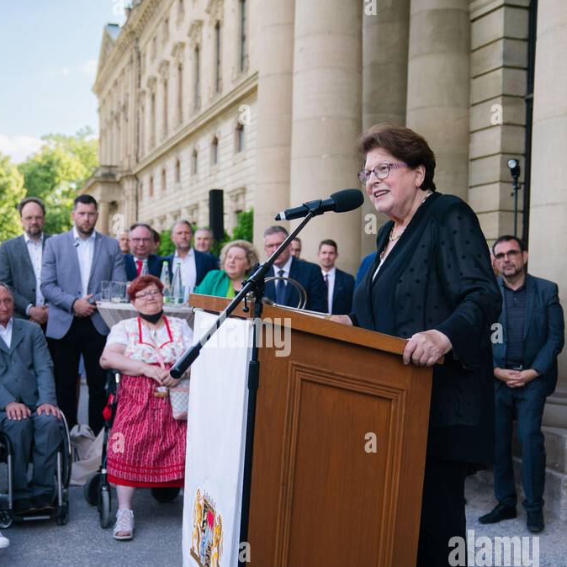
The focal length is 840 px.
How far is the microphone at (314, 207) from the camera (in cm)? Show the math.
Opposite edges: (275, 219), (363, 196)
Physical size parallel to the image plane ≈ 31.9 cm
Size in pixels = √((363 - 275)² + (219 - 196)²) = 91 px
Distance from the camera = focal length × physical size / size in pixels = 840 × 31.9 / 91 = 294.5 cm
